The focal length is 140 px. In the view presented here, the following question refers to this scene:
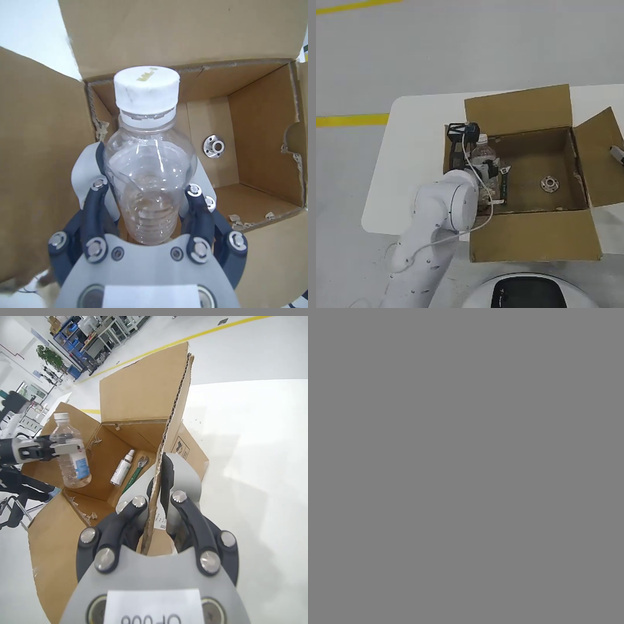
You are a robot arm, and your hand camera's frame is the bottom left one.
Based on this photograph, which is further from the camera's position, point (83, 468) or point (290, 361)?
point (290, 361)

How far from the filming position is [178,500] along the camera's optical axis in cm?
8.1

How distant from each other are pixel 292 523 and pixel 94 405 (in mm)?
3459

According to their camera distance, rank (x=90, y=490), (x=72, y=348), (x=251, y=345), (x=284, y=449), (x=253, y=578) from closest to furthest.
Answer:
1. (x=253, y=578)
2. (x=284, y=449)
3. (x=90, y=490)
4. (x=251, y=345)
5. (x=72, y=348)

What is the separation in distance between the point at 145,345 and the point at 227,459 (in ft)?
11.77

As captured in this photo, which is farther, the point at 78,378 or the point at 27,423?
the point at 78,378

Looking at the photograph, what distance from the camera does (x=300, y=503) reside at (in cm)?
20.9

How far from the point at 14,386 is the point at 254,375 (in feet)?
24.77

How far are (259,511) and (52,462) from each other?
1.517 ft

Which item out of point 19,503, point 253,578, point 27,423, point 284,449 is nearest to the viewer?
point 253,578

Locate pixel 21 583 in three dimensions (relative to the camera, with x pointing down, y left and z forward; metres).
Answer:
(1.639, 1.906, 1.918)

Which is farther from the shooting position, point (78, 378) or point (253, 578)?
point (78, 378)

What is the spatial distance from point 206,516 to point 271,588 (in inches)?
5.93

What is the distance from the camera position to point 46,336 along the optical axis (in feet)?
14.27

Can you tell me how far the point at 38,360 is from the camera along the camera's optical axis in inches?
196.07

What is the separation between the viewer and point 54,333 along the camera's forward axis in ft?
14.16

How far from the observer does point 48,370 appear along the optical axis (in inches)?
205.34

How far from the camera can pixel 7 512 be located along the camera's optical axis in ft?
7.03

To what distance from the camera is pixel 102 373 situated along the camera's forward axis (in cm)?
374.5

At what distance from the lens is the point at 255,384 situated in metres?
0.34

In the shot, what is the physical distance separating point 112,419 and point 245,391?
35.8 centimetres

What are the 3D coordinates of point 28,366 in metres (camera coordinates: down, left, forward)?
(-3.939, 4.793, 4.977)

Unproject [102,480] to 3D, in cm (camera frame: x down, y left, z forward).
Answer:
(3.4, 15.4, 42.7)
